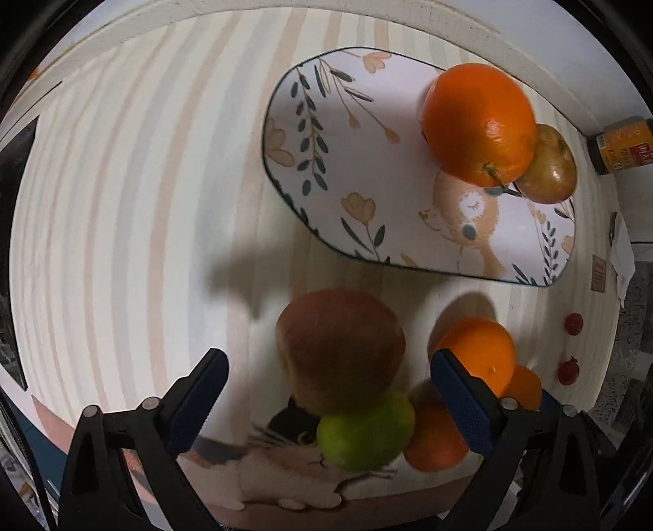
**Question:** The spot at (280, 299) is further than the spot at (203, 372) by how much?
**Answer:** 6.4cm

**Question:** How far into the scene is the spot at (374, 114), counting from the camera?
**Answer:** 14.0cm

**Question:** Let me know the depth of the spot at (212, 422).
**Answer:** 14.9cm

**Question:** How far back from the lens is the spot at (447, 137)?
**Answer:** 10.7cm

**Question:** Work out how far the spot at (374, 114) is from the spot at (435, 258).
**Answer:** 10.3cm

**Question:** camera to the spot at (437, 445) distance pls
**Answer:** 11.7cm

**Question:** Has the spot at (435, 258) got more than 30cm of space between it and the camera? Answer yes or no.
**Answer:** no

